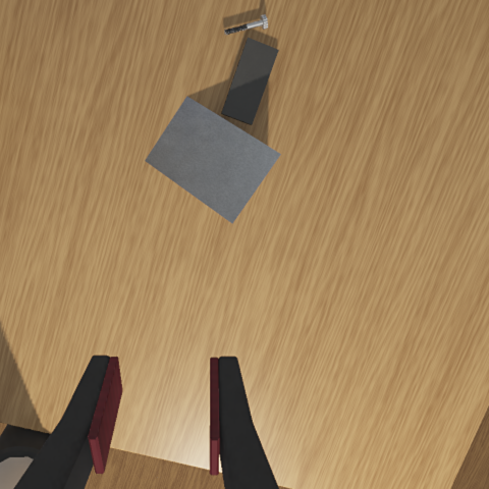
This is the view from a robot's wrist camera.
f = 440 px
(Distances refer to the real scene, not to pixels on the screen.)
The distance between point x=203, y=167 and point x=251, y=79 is 93 mm.
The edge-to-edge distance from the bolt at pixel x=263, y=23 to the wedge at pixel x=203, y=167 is 63 mm.
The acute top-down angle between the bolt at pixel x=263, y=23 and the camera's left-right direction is 14°.
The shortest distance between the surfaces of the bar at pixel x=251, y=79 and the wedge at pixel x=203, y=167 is 5 mm.
